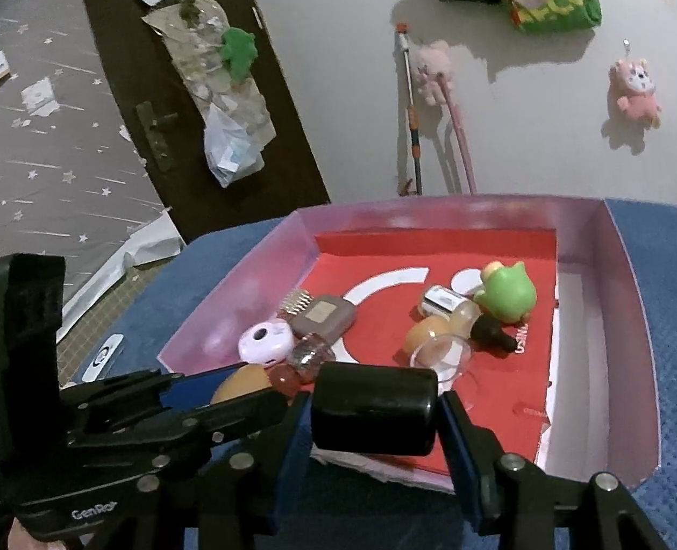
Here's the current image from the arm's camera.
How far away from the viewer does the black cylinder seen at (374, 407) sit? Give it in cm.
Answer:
Close to 10.2 centimetres.
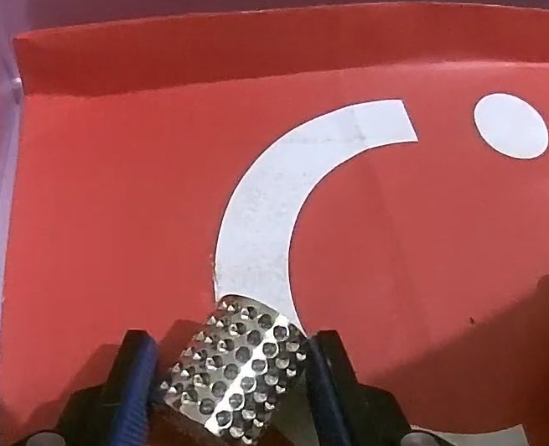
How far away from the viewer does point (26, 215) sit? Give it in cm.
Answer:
Close to 14.6 centimetres.
